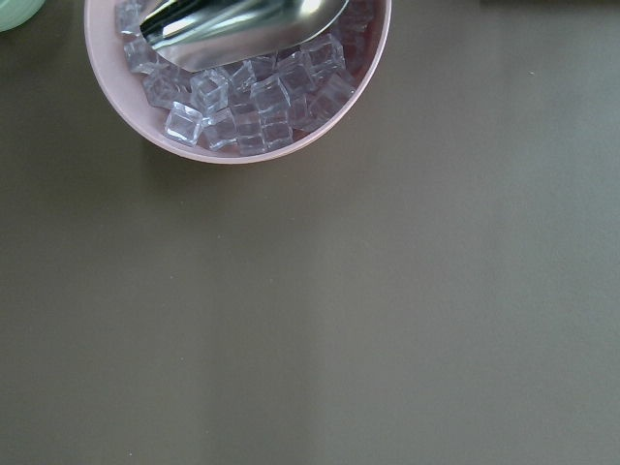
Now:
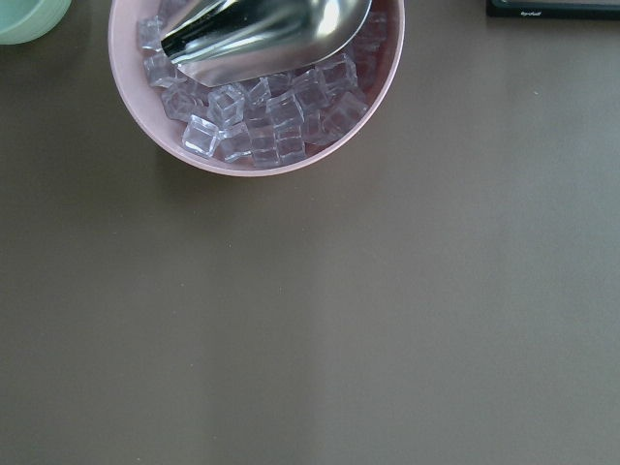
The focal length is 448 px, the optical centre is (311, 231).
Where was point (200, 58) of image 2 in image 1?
[181, 42]
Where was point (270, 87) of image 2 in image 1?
[255, 71]
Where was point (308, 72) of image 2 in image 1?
[294, 54]
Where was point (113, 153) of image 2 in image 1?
[98, 144]
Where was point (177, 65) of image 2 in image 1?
[157, 50]
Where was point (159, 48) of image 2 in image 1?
[138, 33]
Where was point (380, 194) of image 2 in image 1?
[372, 180]
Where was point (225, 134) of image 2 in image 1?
[209, 120]
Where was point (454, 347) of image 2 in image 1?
[450, 336]
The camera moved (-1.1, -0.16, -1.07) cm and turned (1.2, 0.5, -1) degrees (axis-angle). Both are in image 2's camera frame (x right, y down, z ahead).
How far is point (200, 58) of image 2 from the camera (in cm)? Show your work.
Match in image 1: (181, 42)
Lens distortion: small
Corrected for the turn = (181, 42) rotated by (-1.2, -0.5, 1) degrees = (181, 50)
Parallax in x = 181 - 200 = -19 px
Pixels from centre = 181 - 311 = -130 px
Depth = (focal length × move right - pixels from centre × move ahead) / parallax = (448 × (-1.1) - (-130) × (-1.07)) / (-19) = (-492.8 - 139.1) / (-19) = -631.9 / (-19) = 33.3 cm
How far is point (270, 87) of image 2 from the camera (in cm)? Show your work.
Match in image 1: (255, 71)
Lens distortion: small
Corrected for the turn = (255, 71) rotated by (-1.2, -0.5, 1) degrees = (254, 80)
Parallax in x = 254 - 270 = -16 px
Pixels from centre = 254 - 311 = -57 px
Depth = (focal length × move right - pixels from centre × move ahead) / parallax = (448 × (-1.1) - (-57) × (-1.07)) / (-16) = (-492.8 - 60.99) / (-16) = -553.79 / (-16) = 34.6 cm
